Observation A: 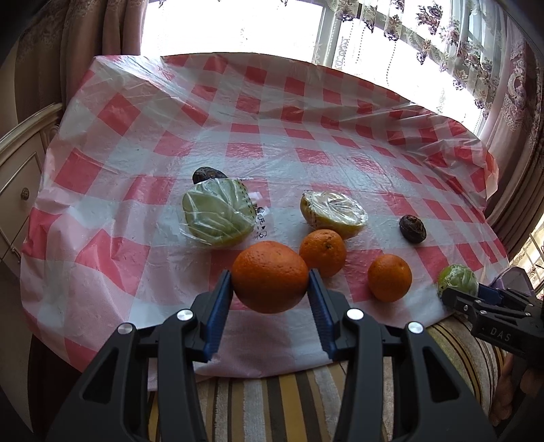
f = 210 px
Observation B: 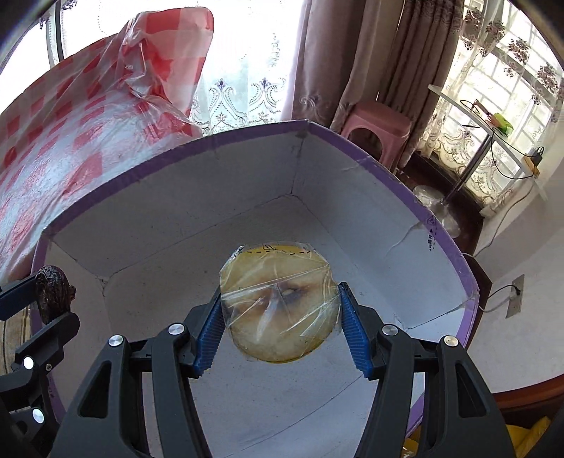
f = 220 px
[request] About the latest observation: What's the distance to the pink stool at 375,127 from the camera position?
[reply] ~801 mm
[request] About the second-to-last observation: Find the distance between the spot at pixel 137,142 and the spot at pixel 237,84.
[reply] ~320 mm
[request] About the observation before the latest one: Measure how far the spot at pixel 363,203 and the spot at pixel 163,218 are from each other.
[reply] ~236 mm
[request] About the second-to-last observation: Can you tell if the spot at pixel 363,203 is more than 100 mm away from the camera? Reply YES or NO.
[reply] YES
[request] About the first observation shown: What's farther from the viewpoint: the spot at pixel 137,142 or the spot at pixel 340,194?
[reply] the spot at pixel 137,142
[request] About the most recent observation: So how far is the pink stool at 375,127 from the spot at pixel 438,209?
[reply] ~733 mm
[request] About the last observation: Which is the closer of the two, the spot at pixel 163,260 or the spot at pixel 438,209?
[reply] the spot at pixel 163,260
